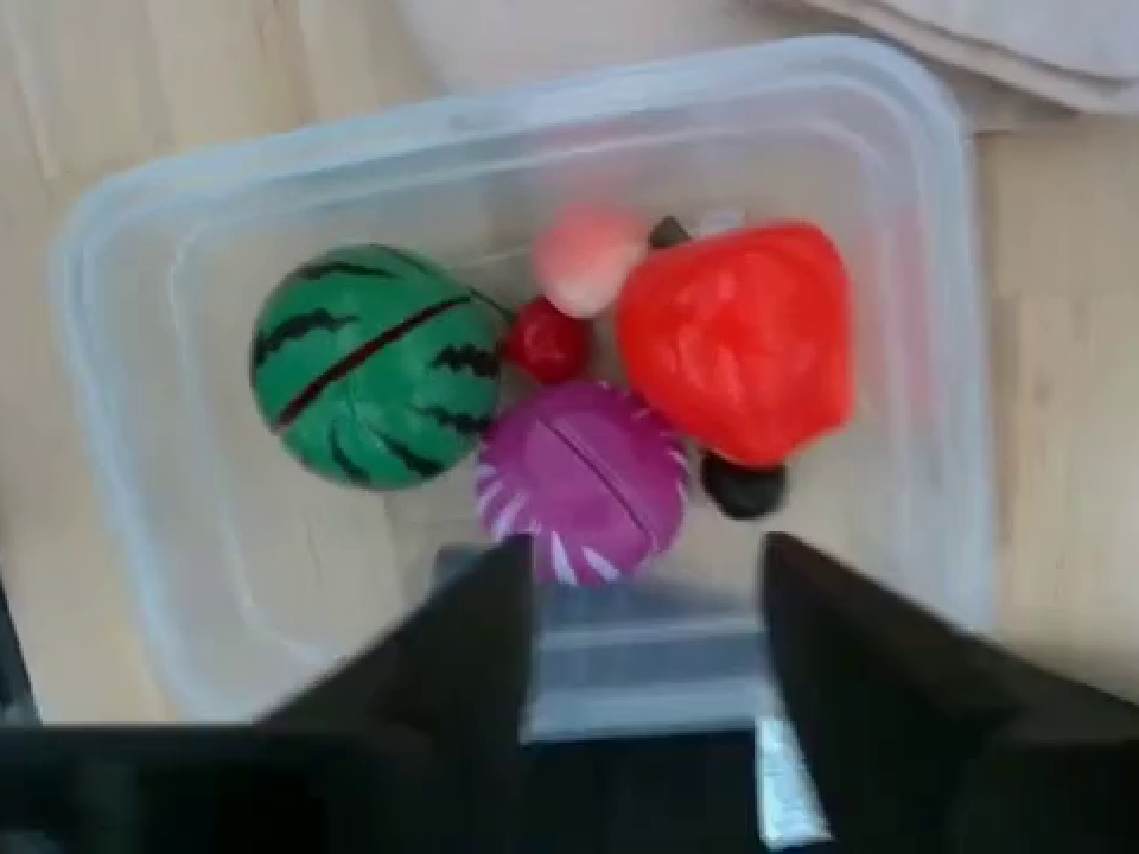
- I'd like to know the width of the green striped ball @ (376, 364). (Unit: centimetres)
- Something like 5.6 centimetres.
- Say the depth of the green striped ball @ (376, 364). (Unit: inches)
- 6.5 inches.
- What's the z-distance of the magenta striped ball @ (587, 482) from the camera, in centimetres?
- The camera is 17.5 centimetres from the magenta striped ball @ (587, 482).
